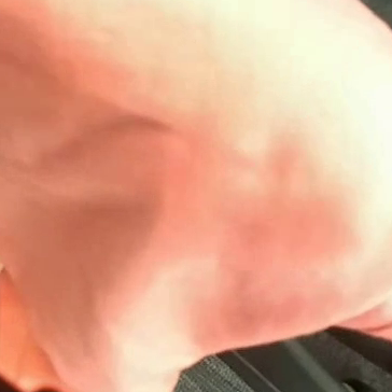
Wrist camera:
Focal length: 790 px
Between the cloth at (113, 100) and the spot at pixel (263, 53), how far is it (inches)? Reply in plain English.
They're about 1.3 in apart.
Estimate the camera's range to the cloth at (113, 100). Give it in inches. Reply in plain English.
It's roughly 7.0 in from the lens.
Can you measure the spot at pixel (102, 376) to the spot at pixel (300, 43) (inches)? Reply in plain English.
~5.6 in
